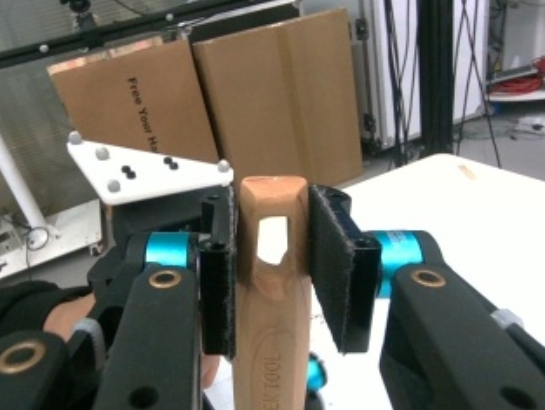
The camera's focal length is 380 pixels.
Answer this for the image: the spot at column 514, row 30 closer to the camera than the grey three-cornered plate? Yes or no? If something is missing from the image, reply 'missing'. No
